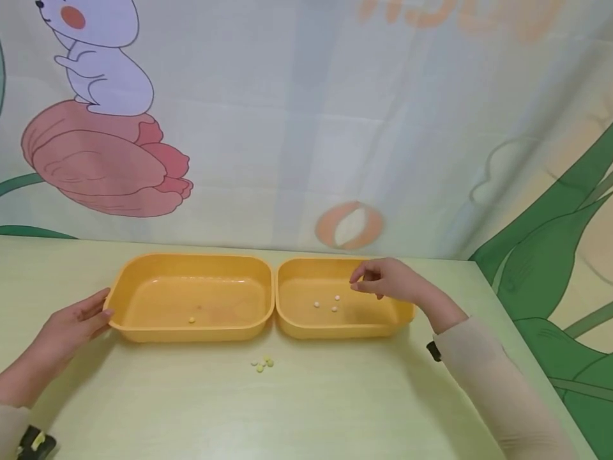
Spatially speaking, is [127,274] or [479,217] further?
[479,217]

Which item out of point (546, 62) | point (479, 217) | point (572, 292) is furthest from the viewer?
point (479, 217)

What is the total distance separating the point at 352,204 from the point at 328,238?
0.345ft

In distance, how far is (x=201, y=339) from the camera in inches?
20.89

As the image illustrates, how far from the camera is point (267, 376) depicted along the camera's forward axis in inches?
19.68

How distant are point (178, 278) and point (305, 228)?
0.259 meters

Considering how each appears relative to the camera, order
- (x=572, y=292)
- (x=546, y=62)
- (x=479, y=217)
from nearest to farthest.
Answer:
(x=546, y=62)
(x=572, y=292)
(x=479, y=217)

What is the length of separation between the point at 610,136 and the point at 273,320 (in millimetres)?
610

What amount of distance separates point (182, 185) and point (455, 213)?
53.2 centimetres

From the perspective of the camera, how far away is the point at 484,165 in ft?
1.917

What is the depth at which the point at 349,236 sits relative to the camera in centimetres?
70.6

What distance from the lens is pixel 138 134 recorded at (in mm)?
512

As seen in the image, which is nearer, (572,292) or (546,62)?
(546,62)

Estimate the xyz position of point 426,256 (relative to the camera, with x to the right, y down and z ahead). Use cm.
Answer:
(28.1, 7.0, 76.0)

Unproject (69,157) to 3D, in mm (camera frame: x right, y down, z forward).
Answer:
(-369, -125, 537)

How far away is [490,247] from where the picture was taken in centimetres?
71.6

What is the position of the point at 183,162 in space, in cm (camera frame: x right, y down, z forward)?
(-19.8, -12.2, 54.9)

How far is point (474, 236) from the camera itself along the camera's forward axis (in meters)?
0.721

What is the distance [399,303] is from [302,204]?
280 millimetres

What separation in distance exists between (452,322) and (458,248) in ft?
1.277

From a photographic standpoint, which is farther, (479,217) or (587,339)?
(479,217)

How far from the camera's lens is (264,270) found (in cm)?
62.7

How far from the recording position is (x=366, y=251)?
74.1cm
